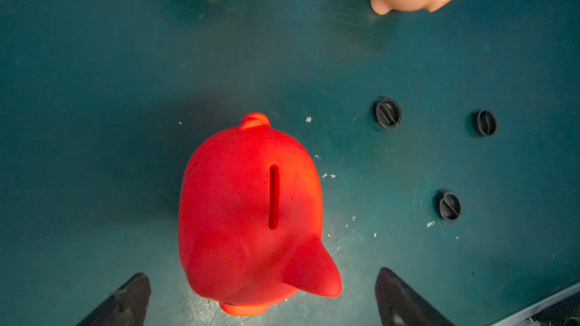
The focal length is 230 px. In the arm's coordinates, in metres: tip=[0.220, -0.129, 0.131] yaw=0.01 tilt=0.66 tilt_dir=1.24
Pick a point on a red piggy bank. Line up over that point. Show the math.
Red piggy bank: at (253, 252)
Where the gripper would land: (251, 249)
Offset right in the image ≈ 0.001 m
Offset up in the image ≈ -0.002 m
Image right, in the arm's axes = (cos(yaw), sin(yaw)) = (cos(0.01), sin(0.01)) = (1.000, 0.010)
Image up, in the arm's axes = (-sin(yaw), cos(yaw)) = (-0.010, 1.000)
Move = offset right * image right + offset up * image up = 0.001 * (1.000, 0.010) + (-0.002) * (-0.010, 1.000) = (0.001, -0.002) m
Target = tip + move = (0.220, -0.129) + (0.001, -0.002) = (0.221, -0.131) m
Length of the move = sqrt(0.001^2 + (-0.002)^2) = 0.002 m
Lined up to begin with (within 0.02 m)? 0.002 < 0.02, so yes
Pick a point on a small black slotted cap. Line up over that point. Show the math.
Small black slotted cap: at (388, 114)
Where the gripper would land: (251, 249)
Offset right in the image ≈ 0.181 m
Offset up in the image ≈ 0.096 m
Image right, in the arm's axes = (cos(yaw), sin(yaw)) = (cos(0.01), sin(0.01)) = (1.000, 0.010)
Image up, in the arm's axes = (-sin(yaw), cos(yaw)) = (-0.010, 1.000)
Move = offset right * image right + offset up * image up = 0.181 * (1.000, 0.010) + 0.096 * (-0.010, 1.000) = (0.180, 0.098) m
Target = tip + move = (0.220, -0.129) + (0.180, 0.098) = (0.400, -0.031) m
Length of the move = sqrt(0.180^2 + 0.098^2) = 0.205 m
Lined up to begin with (within 0.02 m)? 0.205 >= 0.02, so no
